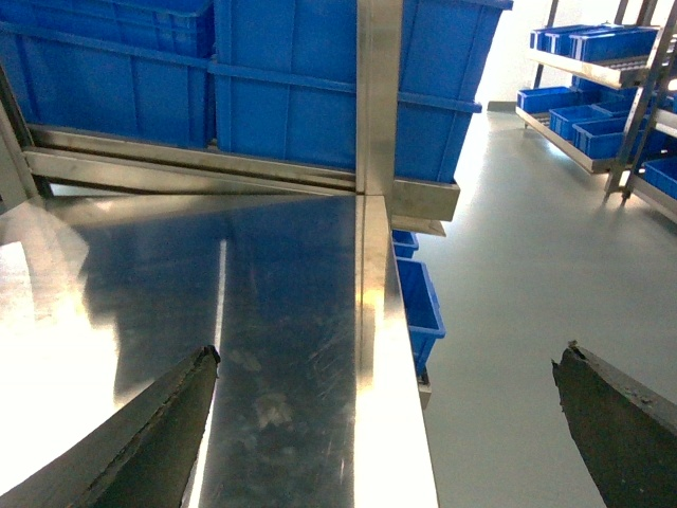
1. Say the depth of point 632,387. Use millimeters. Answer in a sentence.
Measured from the camera, point 632,387 is 79 millimeters away.
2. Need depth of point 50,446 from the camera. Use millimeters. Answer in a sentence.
From the viewpoint of this photo, point 50,446 is 319 millimeters away.
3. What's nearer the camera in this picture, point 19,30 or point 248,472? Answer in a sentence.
For point 19,30 versus point 248,472, closer to the camera is point 248,472.
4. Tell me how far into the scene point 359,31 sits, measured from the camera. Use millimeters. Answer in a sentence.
The scene depth at point 359,31 is 616 millimeters.
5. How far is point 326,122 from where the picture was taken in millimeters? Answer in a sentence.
The camera's distance to point 326,122 comes out to 760 millimeters.
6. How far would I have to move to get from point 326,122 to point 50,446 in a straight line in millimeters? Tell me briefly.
Straight-line distance, point 326,122 to point 50,446: 618 millimeters.
